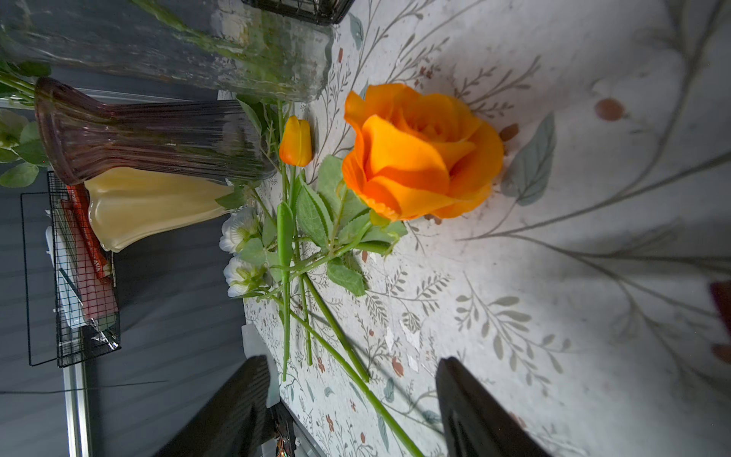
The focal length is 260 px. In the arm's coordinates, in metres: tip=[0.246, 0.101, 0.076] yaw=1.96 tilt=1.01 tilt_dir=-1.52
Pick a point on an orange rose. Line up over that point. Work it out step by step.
Orange rose: at (422, 165)
Going straight down, the gripper lands at: (470, 313)
Error right in the picture ~ 0.004 m
Error up in the picture ~ 0.070 m
Picture right, in the arm's axes = (cos(yaw), sin(yaw)) = (cos(1.96), sin(1.96)) = (-0.379, 0.925)
Picture up, in the arm's axes = (-sin(yaw), cos(yaw)) = (-0.925, -0.379)
Move = error right * picture right + error up * picture up = 0.004 * (-0.379, 0.925) + 0.070 * (-0.925, -0.379) = (-0.066, -0.023) m
Target = tip + move = (0.246, 0.101) + (-0.066, -0.023) = (0.180, 0.078) m
Length of the move = sqrt((-0.066)**2 + (-0.023)**2) = 0.070 m
Lined up to begin with (within 0.02 m)? 0.070 >= 0.02, so no
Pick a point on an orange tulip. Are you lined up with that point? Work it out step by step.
Orange tulip: at (295, 148)
Going straight down, the gripper lands at: (470, 313)
Error right in the picture ~ -0.174 m
Error up in the picture ~ 0.090 m
Picture right, in the arm's axes = (cos(yaw), sin(yaw)) = (cos(1.96), sin(1.96)) = (-0.379, 0.925)
Picture up, in the arm's axes = (-sin(yaw), cos(yaw)) = (-0.925, -0.379)
Move = error right * picture right + error up * picture up = -0.174 * (-0.379, 0.925) + 0.090 * (-0.925, -0.379) = (-0.017, -0.195) m
Target = tip + move = (0.246, 0.101) + (-0.017, -0.195) = (0.229, -0.094) m
Length of the move = sqrt((-0.017)**2 + (-0.195)**2) = 0.196 m
Lined up (within 0.02 m)? 0.196 >= 0.02, so no
